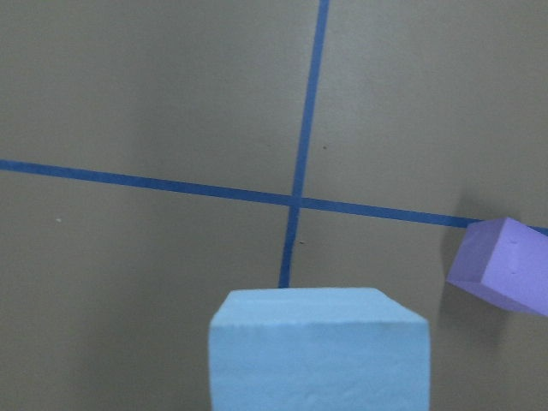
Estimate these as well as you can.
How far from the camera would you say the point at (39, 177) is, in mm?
367 mm
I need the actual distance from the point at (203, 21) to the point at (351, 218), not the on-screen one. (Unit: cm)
24.7 cm
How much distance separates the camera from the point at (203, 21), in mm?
399 mm
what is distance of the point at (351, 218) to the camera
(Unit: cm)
37.5 cm
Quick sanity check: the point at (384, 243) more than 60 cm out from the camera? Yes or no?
no
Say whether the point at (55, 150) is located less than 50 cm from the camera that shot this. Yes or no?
yes
